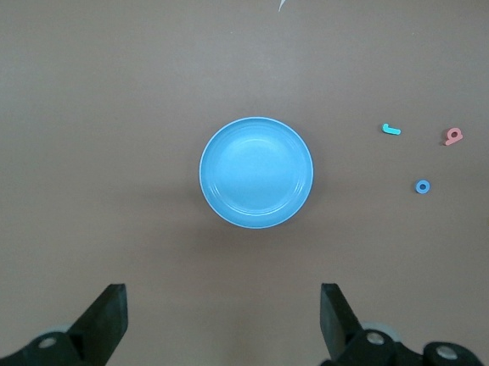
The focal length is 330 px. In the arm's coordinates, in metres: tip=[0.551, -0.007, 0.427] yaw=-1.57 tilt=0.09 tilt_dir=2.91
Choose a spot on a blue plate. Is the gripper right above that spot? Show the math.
Blue plate: pixel (256, 162)
Where the gripper would land: (244, 158)
Offset right in the picture ~ 0.021 m
Offset up in the picture ~ -0.008 m
Picture right, in the arm's axes = (cos(yaw), sin(yaw)) = (cos(-1.57), sin(-1.57)) = (0.001, -1.000)
Picture up, in the arm's axes = (-sin(yaw), cos(yaw)) = (1.000, 0.001)
Move = offset right * picture right + offset up * picture up = 0.021 * (0.001, -1.000) + (-0.008) * (1.000, 0.001) = (-0.008, -0.021) m
Goal = tip + move = (0.551, -0.007) + (-0.008, -0.021) = (0.543, -0.028) m
Length of the move = sqrt((-0.008)**2 + (-0.021)**2) = 0.022 m
Lined up (within 0.02 m)? 0.022 >= 0.02, so no
